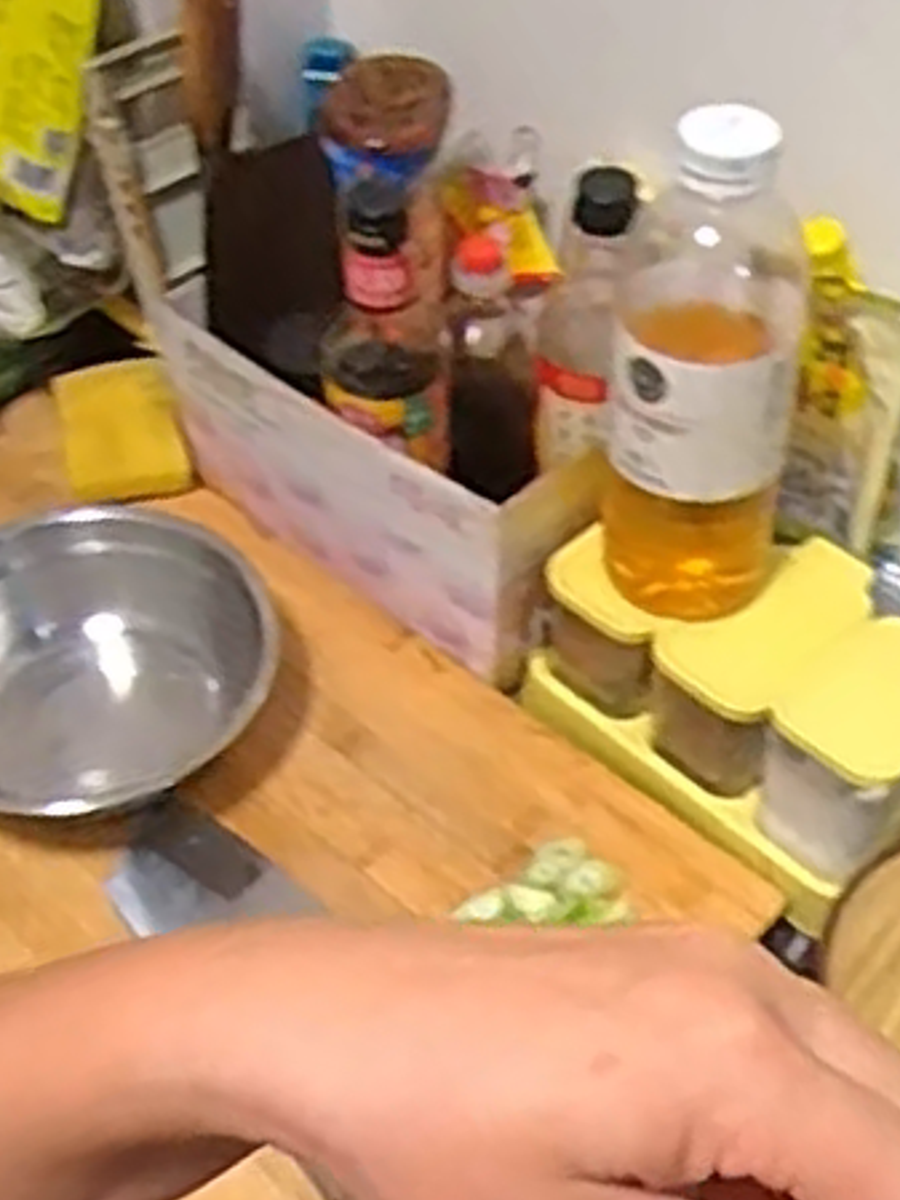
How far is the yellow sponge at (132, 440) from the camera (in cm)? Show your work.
Edge pixels: (104, 364), (138, 502)
Actual span ≈ 8.4 cm
Apparent span = √((138 - 104)² + (502 - 364)²) = 142 px
Focal length ≈ 1540 px
Distance from the camera = focal length · actual span / apparent span = 1540 · 8.4 / 142 = 91.1 cm
